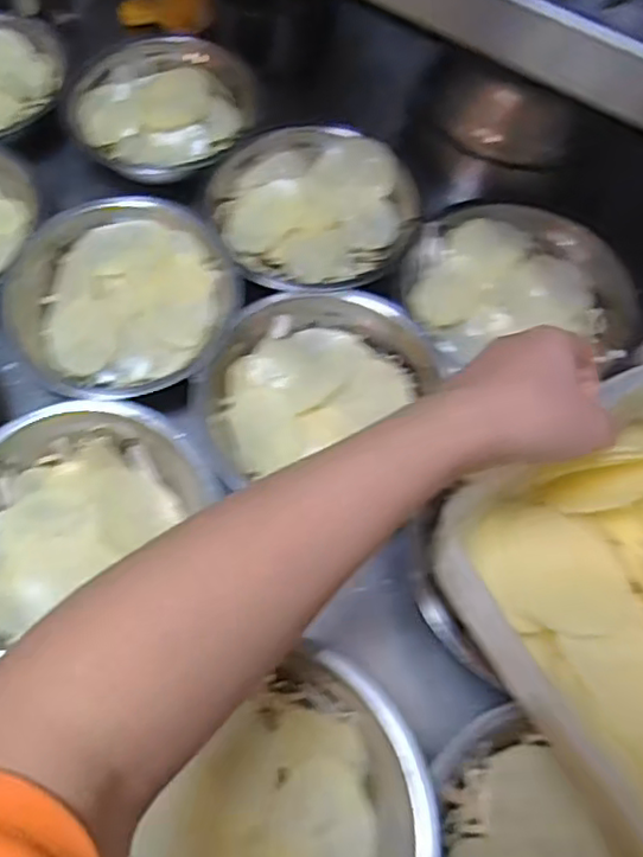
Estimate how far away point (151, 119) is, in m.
0.71
